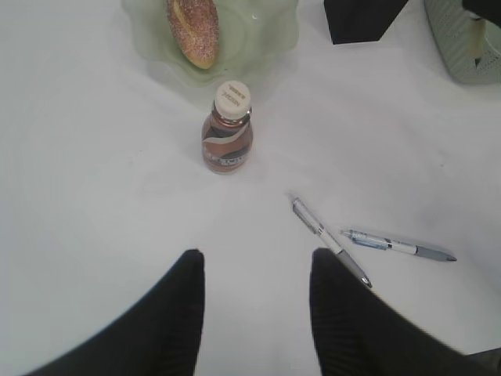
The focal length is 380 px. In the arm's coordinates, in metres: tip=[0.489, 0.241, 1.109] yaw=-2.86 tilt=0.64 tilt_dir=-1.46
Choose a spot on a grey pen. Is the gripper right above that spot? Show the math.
Grey pen: at (300, 207)
Going straight down, the gripper lands at: (216, 276)
Error right in the picture ≈ 0.100 m
Error up in the picture ≈ 0.083 m
Picture right, in the arm's axes = (cos(yaw), sin(yaw)) = (cos(-2.86), sin(-2.86)) = (-0.961, -0.278)
Picture up, in the arm's axes = (-sin(yaw), cos(yaw)) = (0.278, -0.961)
Move = error right · picture right + error up · picture up = 0.100 · (-0.961, -0.278) + 0.083 · (0.278, -0.961) = (-0.073, -0.108) m
New position = tip + move = (0.489, 0.241) + (-0.073, -0.108) = (0.416, 0.133) m
Length of the move = √((-0.073)² + (-0.108)²) = 0.130 m
Lined up (within 0.02 m)? 0.130 ≥ 0.02, so no
